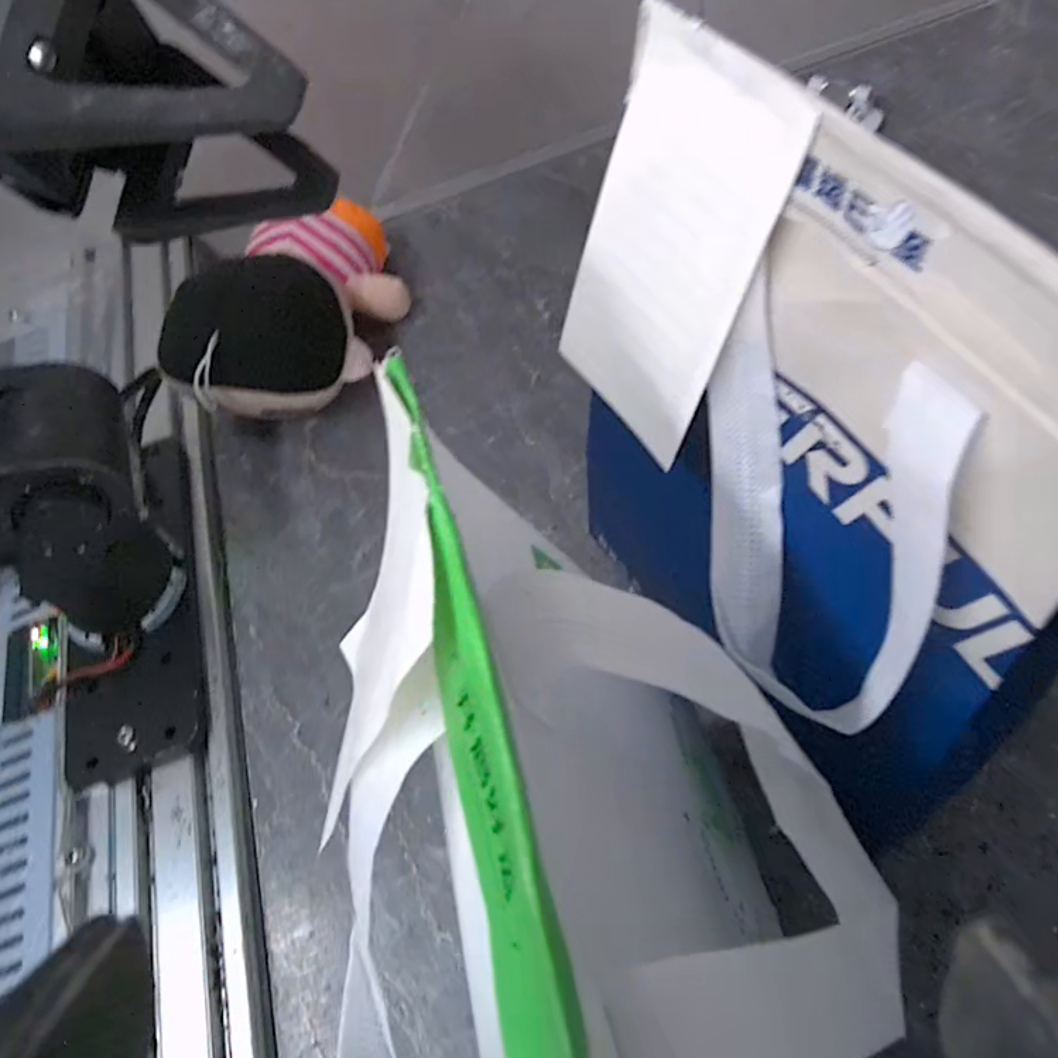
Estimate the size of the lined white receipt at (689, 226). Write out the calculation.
True size ≈ 13.9 cm
Opposite edges: (637, 437), (734, 46)
Apparent size = √((734 - 637)² + (437 - 46)²) = 403 px
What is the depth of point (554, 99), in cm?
76.9
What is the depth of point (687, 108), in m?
0.304
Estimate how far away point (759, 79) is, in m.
0.282
